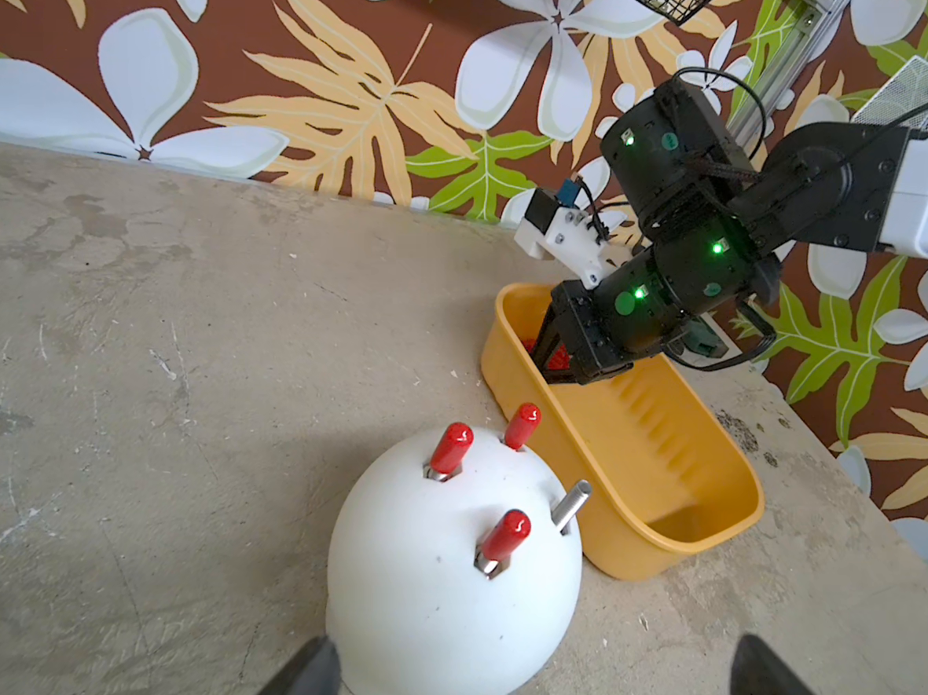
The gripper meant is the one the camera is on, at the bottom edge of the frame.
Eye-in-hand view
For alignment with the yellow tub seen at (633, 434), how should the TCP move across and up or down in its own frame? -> You'd move 8.6 cm to the right and 18.4 cm down.
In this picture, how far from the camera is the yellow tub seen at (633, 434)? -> The depth is 49.1 cm.
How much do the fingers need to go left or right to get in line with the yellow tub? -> About 8.6 cm to the right.
